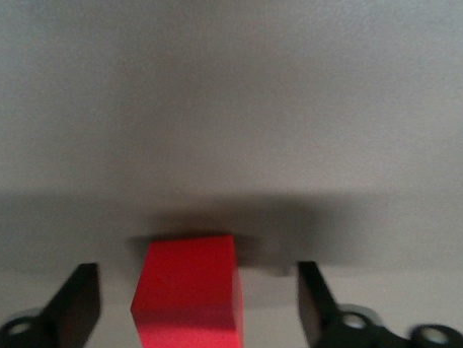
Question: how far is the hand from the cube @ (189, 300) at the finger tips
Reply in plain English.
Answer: The separation between the fingertips and the cube @ (189, 300) measures 37 millimetres.

